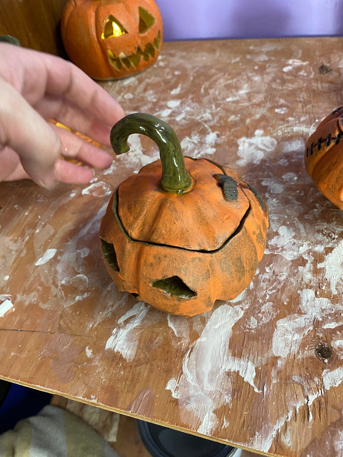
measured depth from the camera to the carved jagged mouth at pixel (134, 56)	60.6 centimetres
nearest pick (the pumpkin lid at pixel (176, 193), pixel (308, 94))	the pumpkin lid at pixel (176, 193)
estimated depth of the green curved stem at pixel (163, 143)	32.9 centimetres
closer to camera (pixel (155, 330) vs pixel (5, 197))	pixel (155, 330)
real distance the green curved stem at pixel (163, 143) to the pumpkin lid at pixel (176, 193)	3.9 centimetres
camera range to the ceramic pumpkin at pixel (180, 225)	34.0 centimetres
